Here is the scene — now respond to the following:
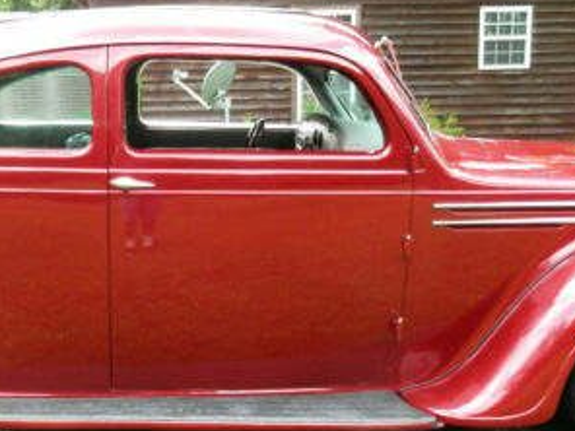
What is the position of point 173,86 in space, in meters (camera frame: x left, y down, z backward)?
(1.84, -2.06, -13.48)

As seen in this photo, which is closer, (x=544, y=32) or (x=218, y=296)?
(x=218, y=296)

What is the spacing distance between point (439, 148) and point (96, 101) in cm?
148

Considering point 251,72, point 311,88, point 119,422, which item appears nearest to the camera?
point 119,422

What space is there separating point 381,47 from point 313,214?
1.19m

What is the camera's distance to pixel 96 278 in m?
3.37

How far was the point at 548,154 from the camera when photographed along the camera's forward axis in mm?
4217

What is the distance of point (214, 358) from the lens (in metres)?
3.53

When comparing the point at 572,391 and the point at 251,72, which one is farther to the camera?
the point at 251,72

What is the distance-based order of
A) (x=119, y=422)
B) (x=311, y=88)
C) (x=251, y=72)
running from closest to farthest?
1. (x=119, y=422)
2. (x=311, y=88)
3. (x=251, y=72)

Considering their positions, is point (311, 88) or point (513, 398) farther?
point (311, 88)

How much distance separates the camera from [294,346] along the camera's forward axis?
3.57 meters

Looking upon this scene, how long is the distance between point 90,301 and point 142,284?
231mm

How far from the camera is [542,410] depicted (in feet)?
11.4

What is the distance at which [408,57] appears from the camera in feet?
46.7

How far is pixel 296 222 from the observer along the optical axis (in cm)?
346

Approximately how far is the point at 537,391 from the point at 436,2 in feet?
37.9

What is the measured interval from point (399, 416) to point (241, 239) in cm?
98

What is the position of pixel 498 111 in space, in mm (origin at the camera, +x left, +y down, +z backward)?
(-3478, -1697, -14489)

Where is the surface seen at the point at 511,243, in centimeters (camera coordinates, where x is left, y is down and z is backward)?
(-95, 13, -365)

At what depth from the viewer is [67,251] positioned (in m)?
3.34

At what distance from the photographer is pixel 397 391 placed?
3.67m

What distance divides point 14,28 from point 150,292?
4.16 ft
